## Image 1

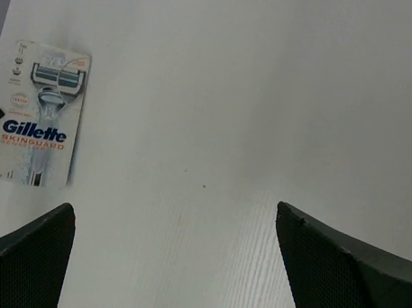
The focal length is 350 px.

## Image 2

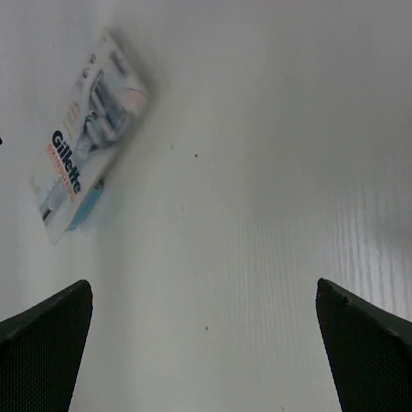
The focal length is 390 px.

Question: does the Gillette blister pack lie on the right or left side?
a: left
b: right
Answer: a

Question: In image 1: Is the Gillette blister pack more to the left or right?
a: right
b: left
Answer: b

